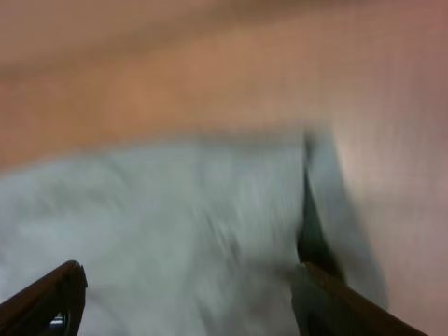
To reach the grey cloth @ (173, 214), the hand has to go left.
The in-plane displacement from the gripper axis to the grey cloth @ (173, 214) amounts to 0.01m to the left and 0.09m down.
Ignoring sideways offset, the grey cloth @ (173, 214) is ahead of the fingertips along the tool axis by 0.17m.
